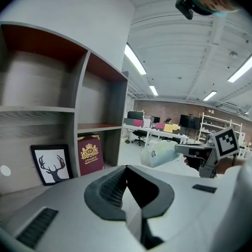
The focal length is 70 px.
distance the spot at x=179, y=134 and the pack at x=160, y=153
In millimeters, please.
roughly 2247 mm
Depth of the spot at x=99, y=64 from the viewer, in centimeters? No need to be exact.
roughly 25 cm
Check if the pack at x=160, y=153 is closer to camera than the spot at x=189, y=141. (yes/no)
yes
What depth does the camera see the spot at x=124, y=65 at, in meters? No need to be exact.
roughly 2.20 m
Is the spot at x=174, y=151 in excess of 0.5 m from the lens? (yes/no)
no
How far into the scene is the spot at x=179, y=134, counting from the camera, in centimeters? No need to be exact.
roughly 191 cm
